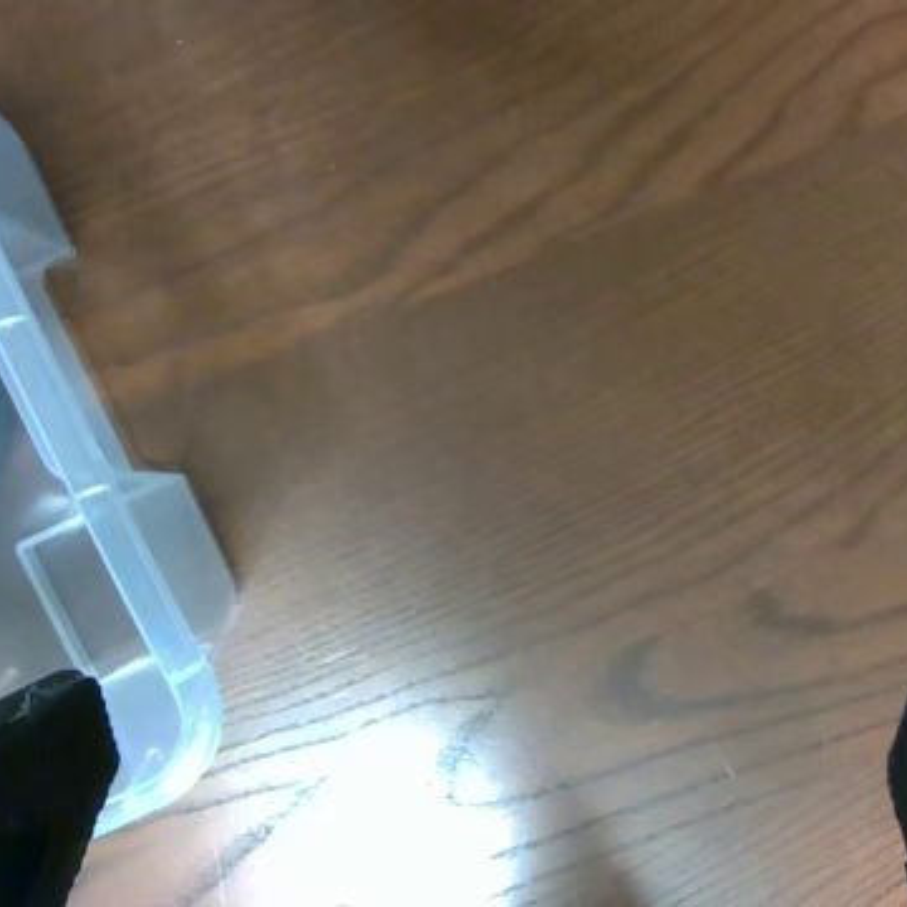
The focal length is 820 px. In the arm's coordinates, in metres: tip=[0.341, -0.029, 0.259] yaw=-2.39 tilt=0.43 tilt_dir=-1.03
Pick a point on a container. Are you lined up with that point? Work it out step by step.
Container: pixel (74, 570)
Going straight down, the gripper lands at: (435, 521)
Gap right in the image ≈ -0.153 m
Gap up in the image ≈ -0.020 m
Image right, in the arm's axes = (cos(yaw), sin(yaw)) = (cos(-2.39), sin(-2.39)) = (-0.731, -0.683)
Image up, in the arm's axes = (-sin(yaw), cos(yaw)) = (0.683, -0.731)
Move = gap right × image right + gap up × image up = -0.153 × (-0.731, -0.683) + (-0.020) × (0.683, -0.731) = (0.098, 0.119) m
Target = tip + move = (0.341, -0.029) + (0.098, 0.119) = (0.439, 0.090) m
Length of the move = √(0.098² + 0.119²) = 0.154 m
Lined up (within 0.02 m)? 0.154 ≥ 0.02, so no
